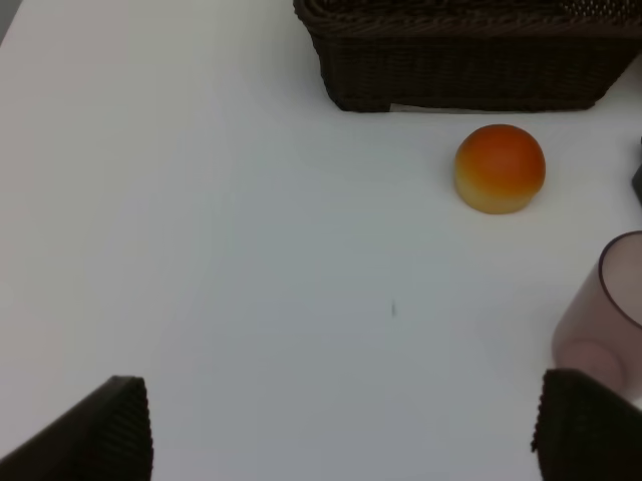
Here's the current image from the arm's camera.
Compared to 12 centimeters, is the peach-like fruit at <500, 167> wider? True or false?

False.

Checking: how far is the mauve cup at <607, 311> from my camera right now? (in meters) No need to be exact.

0.31

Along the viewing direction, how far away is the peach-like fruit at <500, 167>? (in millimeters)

440

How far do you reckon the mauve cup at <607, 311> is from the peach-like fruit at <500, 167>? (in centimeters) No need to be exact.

16

